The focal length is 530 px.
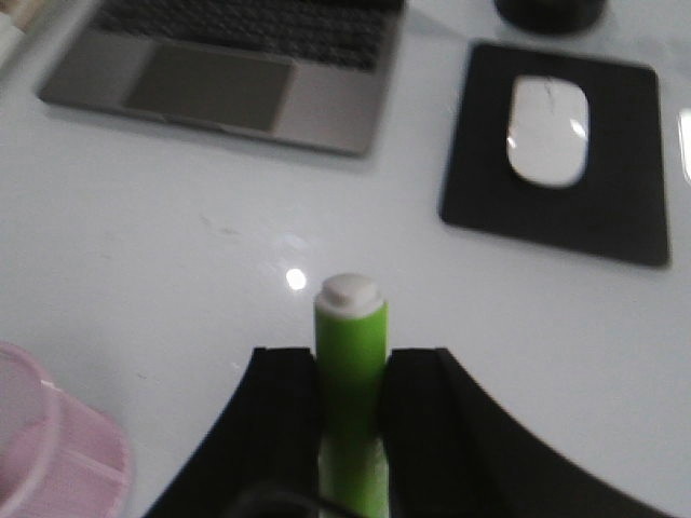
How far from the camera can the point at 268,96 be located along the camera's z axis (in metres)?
0.47

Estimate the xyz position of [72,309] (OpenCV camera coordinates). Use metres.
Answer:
(-0.188, 0.044, 0.373)

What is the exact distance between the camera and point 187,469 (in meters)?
0.08

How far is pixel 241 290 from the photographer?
0.38 metres

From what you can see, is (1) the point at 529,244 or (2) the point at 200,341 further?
(1) the point at 529,244

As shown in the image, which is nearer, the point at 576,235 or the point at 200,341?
the point at 200,341

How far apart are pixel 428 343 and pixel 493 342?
4.3 centimetres

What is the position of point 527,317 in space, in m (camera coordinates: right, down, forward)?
(0.124, 0.048, 0.358)

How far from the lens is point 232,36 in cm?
51.0

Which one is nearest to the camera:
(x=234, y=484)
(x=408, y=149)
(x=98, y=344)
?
(x=234, y=484)

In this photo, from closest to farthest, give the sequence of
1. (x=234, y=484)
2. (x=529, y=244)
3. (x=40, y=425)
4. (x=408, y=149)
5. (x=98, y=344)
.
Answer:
(x=234, y=484) → (x=40, y=425) → (x=98, y=344) → (x=529, y=244) → (x=408, y=149)

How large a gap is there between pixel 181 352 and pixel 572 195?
1.006ft

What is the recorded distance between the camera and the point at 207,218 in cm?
41.1

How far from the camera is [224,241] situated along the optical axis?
39.9 cm

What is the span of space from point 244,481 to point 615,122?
464 millimetres

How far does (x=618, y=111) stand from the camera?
1.486ft

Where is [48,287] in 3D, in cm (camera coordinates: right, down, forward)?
(-21.0, 2.9, 38.3)

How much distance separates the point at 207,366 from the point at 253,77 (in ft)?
0.87

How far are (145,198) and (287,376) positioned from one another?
1.181 ft

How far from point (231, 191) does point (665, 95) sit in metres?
0.38

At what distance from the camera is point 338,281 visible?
4.08 inches

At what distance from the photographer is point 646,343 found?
34.5 cm
